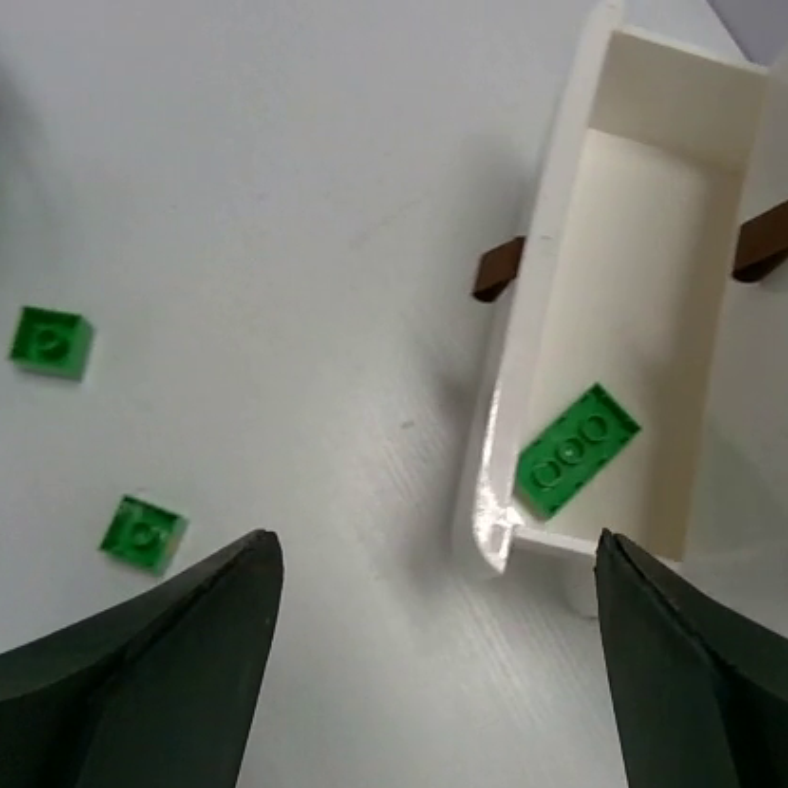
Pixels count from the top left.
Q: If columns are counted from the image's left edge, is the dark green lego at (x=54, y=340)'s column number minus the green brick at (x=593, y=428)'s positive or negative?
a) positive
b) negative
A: b
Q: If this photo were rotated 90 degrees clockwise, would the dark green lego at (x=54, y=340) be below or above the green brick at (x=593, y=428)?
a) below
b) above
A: b
